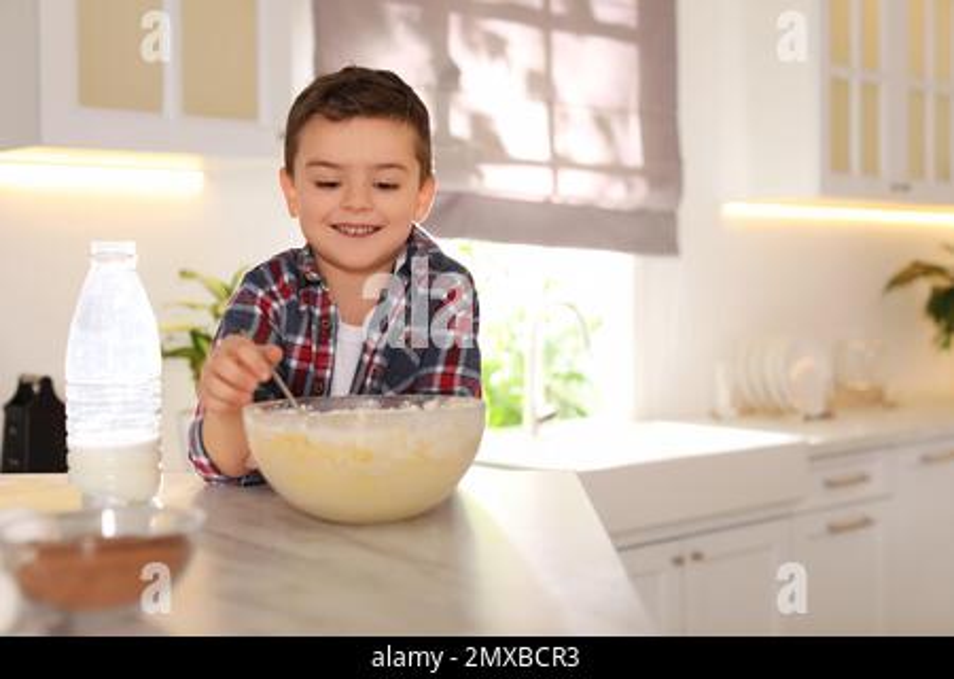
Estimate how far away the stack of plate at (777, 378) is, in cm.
352.5
